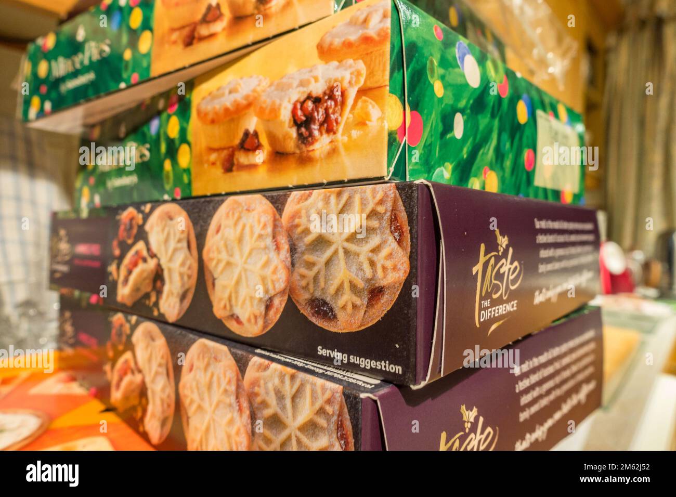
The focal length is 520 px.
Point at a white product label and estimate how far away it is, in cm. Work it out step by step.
Location: (558, 155)
Endpoints: (547, 114), (564, 189)
Apparent size = sqrt((564 - 547)^2 + (189 - 114)^2) = 77 px
Real size: about 4.5 cm
Distance = focal length * real size / apparent size = 520 * 4.5 / 77 = 30.4 cm
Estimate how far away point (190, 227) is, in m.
0.26
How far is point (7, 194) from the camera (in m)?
0.43
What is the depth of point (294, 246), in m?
0.21
